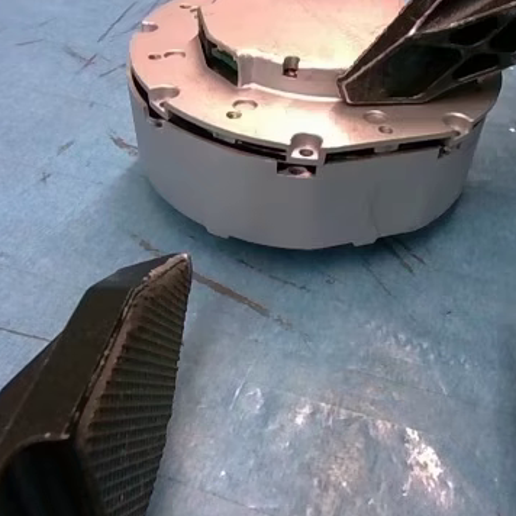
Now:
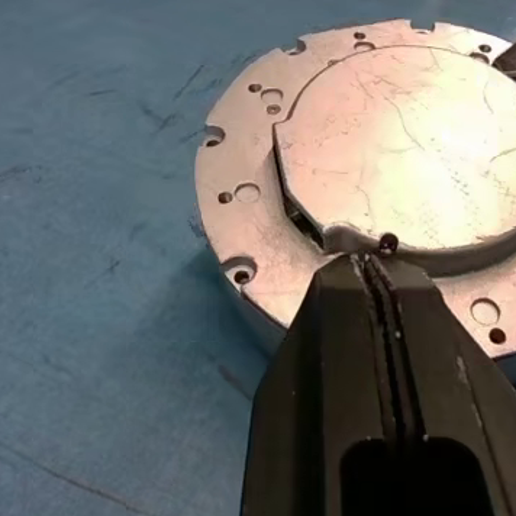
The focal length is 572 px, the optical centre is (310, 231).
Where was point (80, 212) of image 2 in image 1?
[12, 139]
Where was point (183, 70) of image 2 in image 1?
[106, 18]
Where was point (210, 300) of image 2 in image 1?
[130, 195]
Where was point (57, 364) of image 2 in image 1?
out of view
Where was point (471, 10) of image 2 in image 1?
out of view
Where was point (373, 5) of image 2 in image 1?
out of view
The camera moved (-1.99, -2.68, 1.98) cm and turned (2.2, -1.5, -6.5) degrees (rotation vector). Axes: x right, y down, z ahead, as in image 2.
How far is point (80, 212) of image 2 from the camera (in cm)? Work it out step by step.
In image 1: (12, 139)
Lens distortion: small
With the camera's turn undone = (12, 139) rotated by (-2.2, 1.5, 6.5) degrees = (43, 131)
Shift in y = 131 - 212 = -81 px
Pixels from centre = 131 - 231 = -100 px
Depth = (focal length · move down - pixels from centre · move ahead) / shift = (572 · (-2.68) - (-100) · 1.98) / (-81) = (-1532.96 - (-198)) / (-81) = -1334.96 / (-81) = 16.5 cm
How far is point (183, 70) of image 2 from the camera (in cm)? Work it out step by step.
In image 1: (106, 18)
Lens distortion: small
With the camera's turn undone = (106, 18) rotated by (-2.2, 1.5, 6.5) degrees = (149, 24)
Shift in y = 24 - 70 = -46 px
Pixels from centre = 24 - 231 = -207 px
Depth = (focal length · move down - pixels from centre · move ahead) / shift = (572 · (-2.68) - (-207) · 1.98) / (-46) = (-1532.96 - (-409.86)) / (-46) = -1123.1 / (-46) = 24.4 cm
